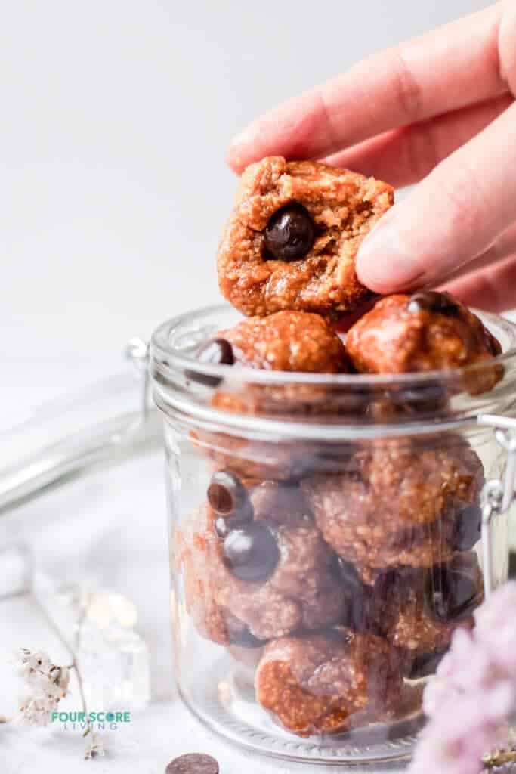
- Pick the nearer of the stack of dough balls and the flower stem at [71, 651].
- The stack of dough balls, it seems.
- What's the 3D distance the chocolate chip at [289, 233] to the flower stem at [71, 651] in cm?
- 11.5 centimetres
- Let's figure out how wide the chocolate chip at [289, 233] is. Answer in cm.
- It's about 1.1 centimetres across.
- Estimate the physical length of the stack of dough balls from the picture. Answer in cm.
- It comes to about 11.8 centimetres.
